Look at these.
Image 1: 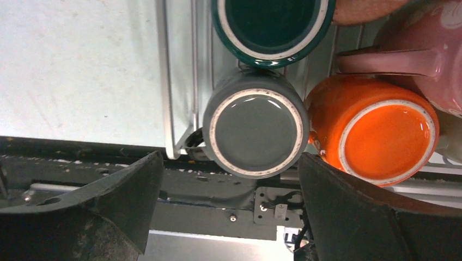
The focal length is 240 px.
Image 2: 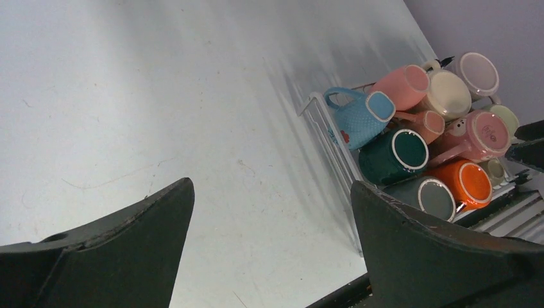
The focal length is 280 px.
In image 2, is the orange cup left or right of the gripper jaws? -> right
